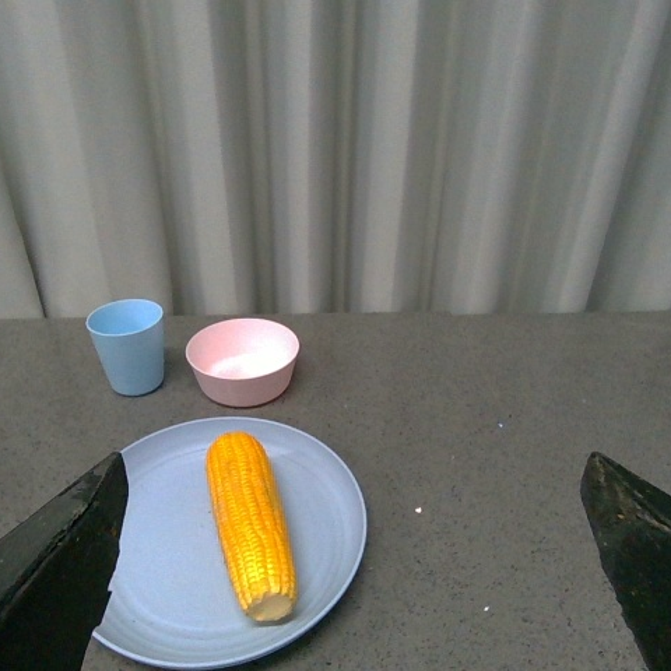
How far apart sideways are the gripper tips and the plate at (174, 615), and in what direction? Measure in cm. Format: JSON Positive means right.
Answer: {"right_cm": -9.0}
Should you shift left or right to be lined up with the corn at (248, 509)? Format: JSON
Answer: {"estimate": "left"}
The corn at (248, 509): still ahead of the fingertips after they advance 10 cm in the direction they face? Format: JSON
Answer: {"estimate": true}
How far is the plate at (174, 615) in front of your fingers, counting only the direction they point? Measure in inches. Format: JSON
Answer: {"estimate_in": 5.9}
